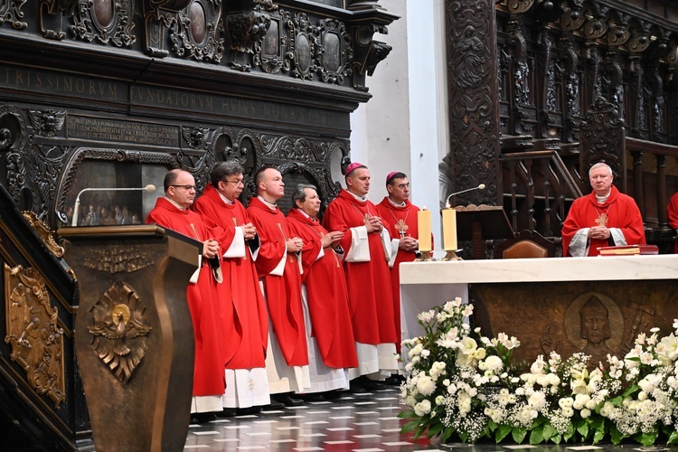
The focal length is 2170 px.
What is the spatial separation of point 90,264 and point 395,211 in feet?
41.4

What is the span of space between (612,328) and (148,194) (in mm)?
6243

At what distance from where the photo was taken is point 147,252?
10527 millimetres

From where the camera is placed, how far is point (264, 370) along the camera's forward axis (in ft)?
62.5

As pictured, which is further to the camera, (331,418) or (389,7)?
(389,7)

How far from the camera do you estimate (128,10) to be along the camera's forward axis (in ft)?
61.6

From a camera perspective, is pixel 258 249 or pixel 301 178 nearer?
pixel 258 249

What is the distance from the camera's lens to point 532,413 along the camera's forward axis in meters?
13.7

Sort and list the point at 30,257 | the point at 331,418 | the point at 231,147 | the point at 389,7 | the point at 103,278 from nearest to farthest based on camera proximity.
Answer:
the point at 103,278 < the point at 30,257 < the point at 331,418 < the point at 231,147 < the point at 389,7

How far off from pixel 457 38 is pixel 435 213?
227 cm

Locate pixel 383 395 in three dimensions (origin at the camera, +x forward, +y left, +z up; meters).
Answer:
(20.66, -0.43, -1.61)

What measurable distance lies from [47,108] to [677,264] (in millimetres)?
6069

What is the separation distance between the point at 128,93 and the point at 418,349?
5.38m

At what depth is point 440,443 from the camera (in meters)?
14.3

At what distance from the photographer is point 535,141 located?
29385mm

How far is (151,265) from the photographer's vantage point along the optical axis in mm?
10504

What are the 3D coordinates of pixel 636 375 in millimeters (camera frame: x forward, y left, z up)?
(13523, -1853, -931)

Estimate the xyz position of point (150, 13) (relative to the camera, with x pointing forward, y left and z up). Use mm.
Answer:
(19060, 1652, 1866)

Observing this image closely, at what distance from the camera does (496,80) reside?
1071 inches

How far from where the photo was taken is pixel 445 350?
14468 millimetres

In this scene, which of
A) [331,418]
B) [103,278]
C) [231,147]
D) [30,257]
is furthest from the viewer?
[231,147]

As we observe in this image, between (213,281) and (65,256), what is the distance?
24.4 ft

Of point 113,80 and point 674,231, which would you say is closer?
point 113,80
